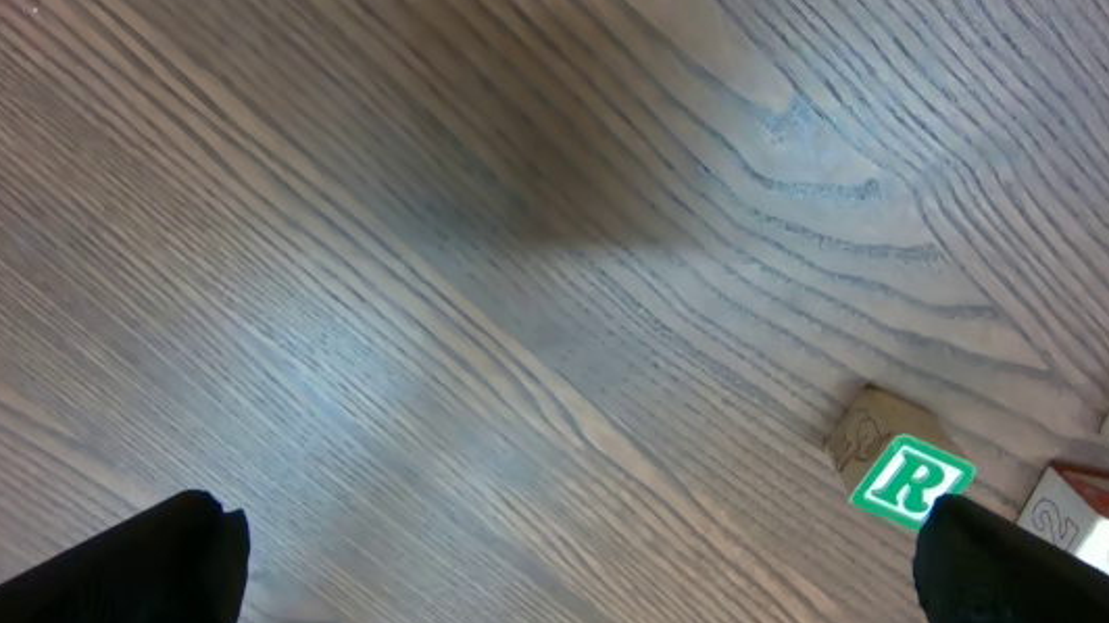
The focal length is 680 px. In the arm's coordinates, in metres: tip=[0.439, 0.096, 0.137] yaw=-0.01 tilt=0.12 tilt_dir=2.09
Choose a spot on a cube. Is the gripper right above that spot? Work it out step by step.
Cube: pixel (899, 461)
Where the gripper would land: (582, 247)
Error right in the image: about 0.103 m
Error up in the image: about -0.059 m
Image right, in the arm's axes = (cos(yaw), sin(yaw)) = (cos(-0.01), sin(-0.01)) = (1.000, -0.010)
Image up, in the arm's axes = (-sin(yaw), cos(yaw)) = (0.010, 1.000)
Move = error right * image right + error up * image up = 0.103 * (1.000, -0.010) + (-0.059) * (0.010, 1.000) = (0.102, -0.060) m
Goal = tip + move = (0.439, 0.096) + (0.102, -0.060) = (0.541, 0.036) m
Distance to move = sqrt(0.102^2 + (-0.060)^2) = 0.118 m
Lined up (within 0.02 m)? 0.118 >= 0.02, so no
